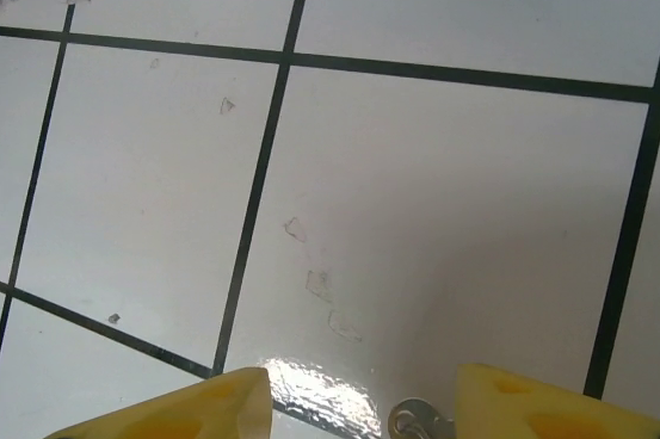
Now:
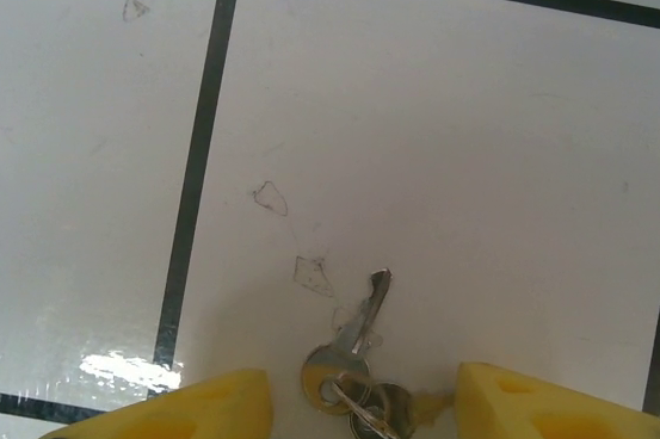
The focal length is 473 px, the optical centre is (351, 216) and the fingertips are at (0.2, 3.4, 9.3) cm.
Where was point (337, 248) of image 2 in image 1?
[336, 266]
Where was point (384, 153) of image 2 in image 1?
[374, 199]
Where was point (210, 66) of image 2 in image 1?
[265, 141]
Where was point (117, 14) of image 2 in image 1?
[217, 110]
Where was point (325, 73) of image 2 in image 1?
[337, 143]
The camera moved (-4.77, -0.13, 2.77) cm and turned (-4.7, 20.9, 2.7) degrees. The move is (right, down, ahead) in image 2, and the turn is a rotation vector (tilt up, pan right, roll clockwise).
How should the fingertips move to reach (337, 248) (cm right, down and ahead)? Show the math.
Match in image 1: (336, 266)
Lens distortion: small
Without the rotation = (336, 266) rotated by (4.7, -20.9, -2.7) degrees = (155, 234)
Parallax in x = 155 - 337 = -182 px
Pixels from centre = 155 - 351 = -196 px
Depth = (focal length · move right - pixels from centre · move ahead) / parallax = (473 · (-4.77) - (-196) · 2.77) / (-182) = (-2256.21 - (-542.92)) / (-182) = -1713.29 / (-182) = 9.4 cm
Right of the camera = (x - centre x) · depth / focal length = (337 - 351) · 9.4 / 473 = -0.3 cm
Down from the camera = (y - centre y) · depth / focal length = (248 - 216) · 9.4 / 473 = 0.6 cm
From the fingertips = (right, down, depth) - fingertips = (-0.3, 0.6, 9.4) - (0.2, 3.4, 9.3) = (-0.5, -2.8, 0.1) cm
Between the fingers? no
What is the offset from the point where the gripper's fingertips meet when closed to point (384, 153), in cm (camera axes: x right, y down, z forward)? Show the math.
Match in image 1: (374, 199)
Lens distortion: small
Without the rotation = (374, 199) rotated by (4.7, -20.9, -2.7) degrees = (194, 161)
Parallax in x = 194 - 384 = -190 px
Pixels from centre = 194 - 351 = -157 px
Depth = (focal length · move right - pixels from centre · move ahead) / parallax = (473 · (-4.77) - (-157) · 2.77) / (-190) = (-2256.21 - (-434.89)) / (-190) = -1821.32 / (-190) = 9.6 cm
Right of the camera = (x - centre x) · depth / focal length = (384 - 351) · 9.6 / 473 = 0.7 cm
Down from the camera = (y - centre y) · depth / focal length = (153 - 216) · 9.6 / 473 = -1.3 cm
From the fingertips = (right, down, depth) - fingertips = (0.7, -1.3, 9.6) - (0.2, 3.4, 9.3) = (0.5, -4.7, 0.3) cm
Between the fingers? no
